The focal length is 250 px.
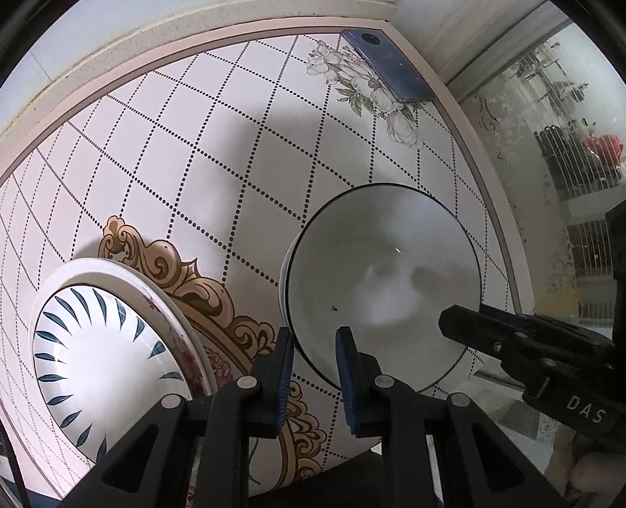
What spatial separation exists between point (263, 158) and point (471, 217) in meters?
0.26

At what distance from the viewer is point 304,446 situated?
0.20 metres

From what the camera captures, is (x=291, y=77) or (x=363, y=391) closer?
(x=363, y=391)

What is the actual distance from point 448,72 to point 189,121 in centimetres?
42.2

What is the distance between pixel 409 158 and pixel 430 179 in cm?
3.5

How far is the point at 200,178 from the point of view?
208 millimetres

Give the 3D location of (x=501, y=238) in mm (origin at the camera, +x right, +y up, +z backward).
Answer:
(265, 27, -283)

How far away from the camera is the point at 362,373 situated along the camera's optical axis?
0.255ft

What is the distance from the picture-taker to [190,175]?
0.677 feet

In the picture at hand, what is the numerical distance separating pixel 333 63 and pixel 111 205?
0.30 m

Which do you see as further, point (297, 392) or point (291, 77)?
point (291, 77)

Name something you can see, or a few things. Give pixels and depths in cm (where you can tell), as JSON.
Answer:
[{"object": "glass door", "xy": [557, 154]}, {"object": "blue phone", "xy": [387, 74], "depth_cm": 26.7}, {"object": "table", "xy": [188, 154], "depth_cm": 20.8}]

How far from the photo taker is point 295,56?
24.6 cm

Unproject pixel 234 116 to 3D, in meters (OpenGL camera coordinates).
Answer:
(-0.079, 0.142, -0.221)

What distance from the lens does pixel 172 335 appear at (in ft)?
0.49

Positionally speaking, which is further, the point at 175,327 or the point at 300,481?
the point at 300,481

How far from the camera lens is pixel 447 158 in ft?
0.90

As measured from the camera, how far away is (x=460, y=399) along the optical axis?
59 millimetres
